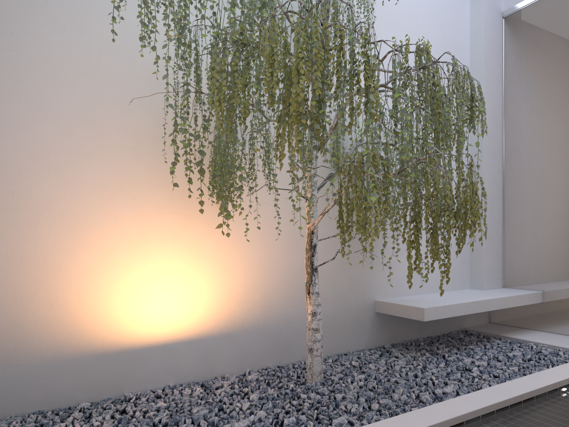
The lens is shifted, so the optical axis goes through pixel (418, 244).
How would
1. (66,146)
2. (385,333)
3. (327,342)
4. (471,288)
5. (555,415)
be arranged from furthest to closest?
(471,288)
(385,333)
(327,342)
(66,146)
(555,415)

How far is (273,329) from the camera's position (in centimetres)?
352

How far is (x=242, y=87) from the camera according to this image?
224 cm

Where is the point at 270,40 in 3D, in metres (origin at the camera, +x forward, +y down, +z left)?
(2.02, -0.88, 0.65)

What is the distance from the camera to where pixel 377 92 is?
2.23 meters

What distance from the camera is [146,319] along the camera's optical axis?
300 cm

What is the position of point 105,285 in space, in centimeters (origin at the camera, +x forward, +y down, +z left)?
(286, 25, 190)

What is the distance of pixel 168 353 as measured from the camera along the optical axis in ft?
10.1

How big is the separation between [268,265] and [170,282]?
2.19ft

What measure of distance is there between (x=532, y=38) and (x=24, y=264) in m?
4.34

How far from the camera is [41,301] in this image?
8.78 ft

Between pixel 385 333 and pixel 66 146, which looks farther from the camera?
pixel 385 333

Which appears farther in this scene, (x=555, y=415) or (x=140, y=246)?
(x=140, y=246)

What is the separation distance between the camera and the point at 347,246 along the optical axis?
357 centimetres

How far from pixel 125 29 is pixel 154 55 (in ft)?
0.67

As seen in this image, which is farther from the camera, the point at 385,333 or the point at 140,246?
the point at 385,333

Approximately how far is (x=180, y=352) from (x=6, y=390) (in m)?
0.88

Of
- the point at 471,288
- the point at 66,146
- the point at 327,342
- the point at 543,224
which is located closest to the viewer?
the point at 66,146

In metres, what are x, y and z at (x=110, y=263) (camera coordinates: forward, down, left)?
(2.88, 0.12, 1.88)

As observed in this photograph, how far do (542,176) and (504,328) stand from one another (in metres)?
1.52

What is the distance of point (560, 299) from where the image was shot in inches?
169

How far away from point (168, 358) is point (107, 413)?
54 cm

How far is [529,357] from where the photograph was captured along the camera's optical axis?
12.0ft
